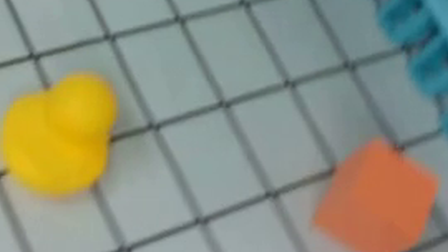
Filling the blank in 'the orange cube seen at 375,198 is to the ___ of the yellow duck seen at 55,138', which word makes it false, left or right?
Left
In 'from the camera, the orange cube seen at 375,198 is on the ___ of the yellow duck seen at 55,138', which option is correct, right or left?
Right
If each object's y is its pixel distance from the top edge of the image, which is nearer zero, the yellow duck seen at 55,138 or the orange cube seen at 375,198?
The yellow duck
